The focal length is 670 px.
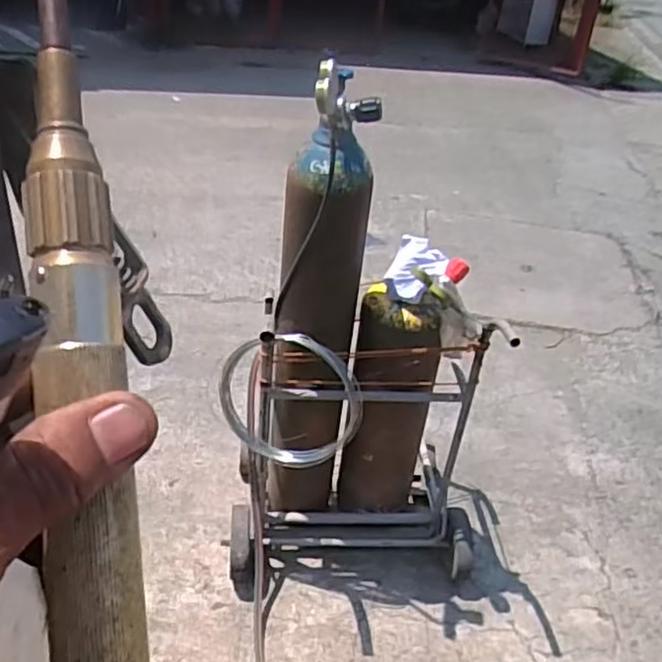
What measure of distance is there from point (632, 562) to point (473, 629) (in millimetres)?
608

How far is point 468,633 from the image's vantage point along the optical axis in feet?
6.24

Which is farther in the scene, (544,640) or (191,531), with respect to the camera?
(191,531)

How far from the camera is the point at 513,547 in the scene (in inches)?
84.76

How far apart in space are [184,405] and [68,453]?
96.19 inches

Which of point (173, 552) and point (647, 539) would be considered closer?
point (173, 552)

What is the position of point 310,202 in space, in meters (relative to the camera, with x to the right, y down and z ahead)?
(-0.046, -0.290, 1.504)

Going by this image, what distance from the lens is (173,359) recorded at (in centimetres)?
273.8

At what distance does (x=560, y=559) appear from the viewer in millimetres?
2134

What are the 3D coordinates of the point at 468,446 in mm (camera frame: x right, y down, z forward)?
(523, 440, 2553)

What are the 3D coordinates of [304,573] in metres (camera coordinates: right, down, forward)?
(-0.082, 0.742, 2.044)

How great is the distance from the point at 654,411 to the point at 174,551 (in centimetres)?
190.0

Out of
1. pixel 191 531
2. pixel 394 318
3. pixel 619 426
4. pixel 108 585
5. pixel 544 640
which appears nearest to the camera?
pixel 108 585

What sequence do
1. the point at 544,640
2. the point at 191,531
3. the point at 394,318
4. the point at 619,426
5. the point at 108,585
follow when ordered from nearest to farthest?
1. the point at 108,585
2. the point at 394,318
3. the point at 544,640
4. the point at 191,531
5. the point at 619,426

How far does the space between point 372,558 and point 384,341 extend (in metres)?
0.71

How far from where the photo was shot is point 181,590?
6.332 ft

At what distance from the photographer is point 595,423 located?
2626mm

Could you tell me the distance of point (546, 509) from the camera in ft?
7.55

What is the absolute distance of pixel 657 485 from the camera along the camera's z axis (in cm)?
245.6

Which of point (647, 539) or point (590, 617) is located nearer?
point (590, 617)

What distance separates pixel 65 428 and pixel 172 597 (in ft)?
6.30

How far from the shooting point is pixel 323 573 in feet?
6.72

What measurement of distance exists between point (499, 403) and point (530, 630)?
968 millimetres
